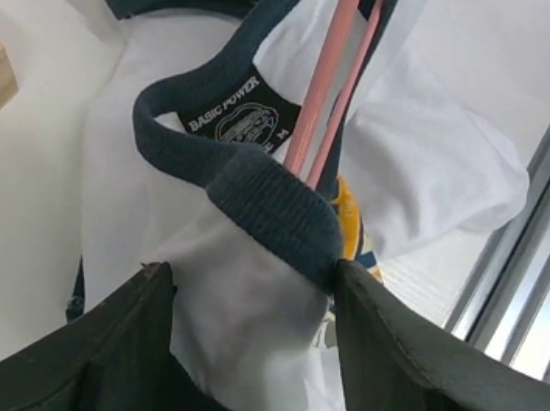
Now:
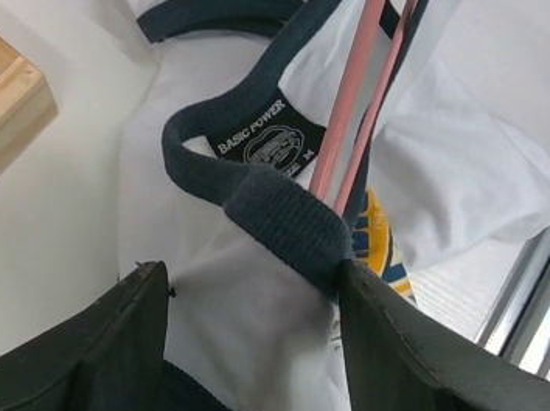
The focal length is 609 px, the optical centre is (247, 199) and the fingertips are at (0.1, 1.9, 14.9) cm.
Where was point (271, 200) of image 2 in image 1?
[253, 182]
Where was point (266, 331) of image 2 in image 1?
[243, 315]
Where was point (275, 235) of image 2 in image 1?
[257, 219]
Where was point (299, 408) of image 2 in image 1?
[271, 396]
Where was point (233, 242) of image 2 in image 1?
[214, 226]
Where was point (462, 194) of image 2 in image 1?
[432, 183]
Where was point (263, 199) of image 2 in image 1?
[245, 180]
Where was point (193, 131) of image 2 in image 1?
[164, 106]
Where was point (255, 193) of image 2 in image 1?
[238, 174]
